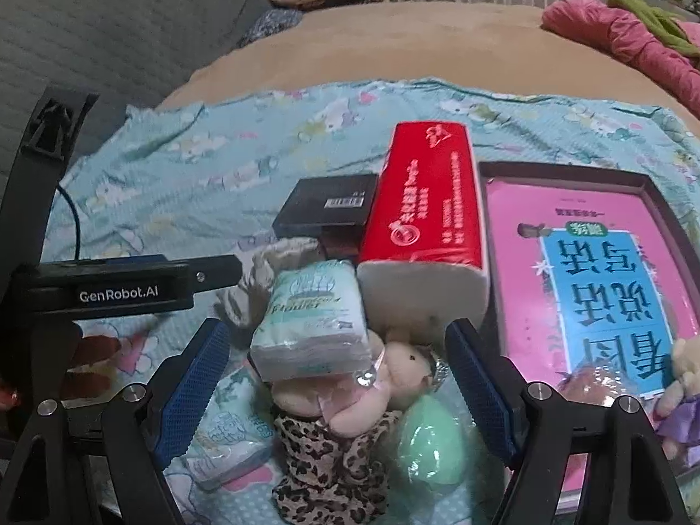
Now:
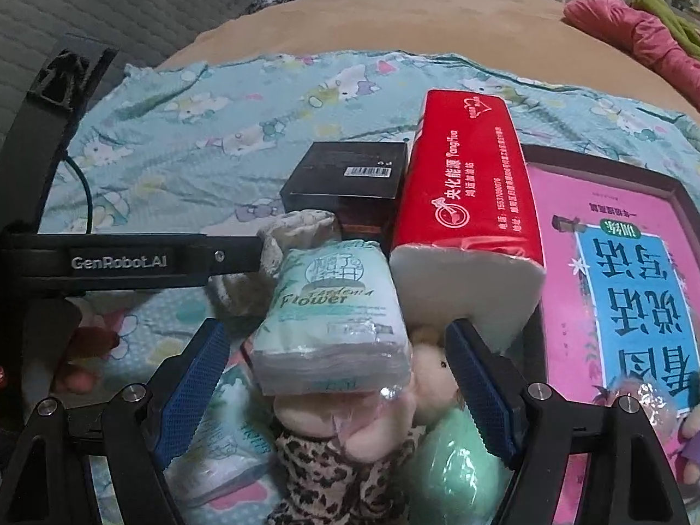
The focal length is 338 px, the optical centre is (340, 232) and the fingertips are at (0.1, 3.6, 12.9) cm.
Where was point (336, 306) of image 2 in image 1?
[312, 310]
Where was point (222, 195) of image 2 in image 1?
[225, 228]
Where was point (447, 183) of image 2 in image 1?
[403, 208]
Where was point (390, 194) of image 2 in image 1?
[361, 220]
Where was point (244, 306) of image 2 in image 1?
[248, 318]
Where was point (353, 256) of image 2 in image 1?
[326, 273]
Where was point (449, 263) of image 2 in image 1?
[403, 274]
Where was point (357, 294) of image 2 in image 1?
[327, 301]
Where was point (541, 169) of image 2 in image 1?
[507, 183]
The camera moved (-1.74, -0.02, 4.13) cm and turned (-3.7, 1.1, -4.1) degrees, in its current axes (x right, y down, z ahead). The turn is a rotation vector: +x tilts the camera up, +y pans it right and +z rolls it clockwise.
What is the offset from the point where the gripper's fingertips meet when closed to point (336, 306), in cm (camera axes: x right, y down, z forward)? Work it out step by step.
Match in image 1: (312, 310)
Lens distortion: small
Corrected for the turn = (312, 310) rotated by (3.7, -1.1, 4.1) degrees = (301, 285)
Disparity in x = 301 - 336 = -35 px
Pixels from centre = 301 - 340 = -39 px
Depth = (focal length * move right - pixels from centre * move ahead) / disparity = (338 * (-1.74) - (-39) * 4.13) / (-35) = (-588.12 - (-161.07)) / (-35) = -427.05 / (-35) = 12.2 cm
Right of the camera = (x - centre x) * depth / focal length = (336 - 340) * 12.2 / 338 = -0.1 cm
Down from the camera = (y - centre y) * depth / focal length = (306 - 232) * 12.2 / 338 = 2.7 cm
Offset = (right, down, depth) - fingertips = (-0.1, 2.7, 12.2) - (0.1, 3.6, 12.9) = (-0.2, -0.9, -0.7) cm
Between the fingers? maybe
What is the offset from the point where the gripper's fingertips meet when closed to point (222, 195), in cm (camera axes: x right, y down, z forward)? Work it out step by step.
Match in image 1: (225, 228)
Lens distortion: small
Corrected for the turn = (225, 228) rotated by (3.7, -1.1, 4.1) degrees = (219, 197)
Disparity in x = 219 - 222 = -3 px, too small to triangulate
Estimated depth ~ 30.9 cm
Right of the camera ~ -11.3 cm
Down from the camera ~ -3.6 cm
Offset = (right, down, depth) - fingertips = (-11.3, -3.6, 30.9) - (0.1, 3.6, 12.9) = (-11.4, -7.2, 18.0) cm
Between the fingers? no
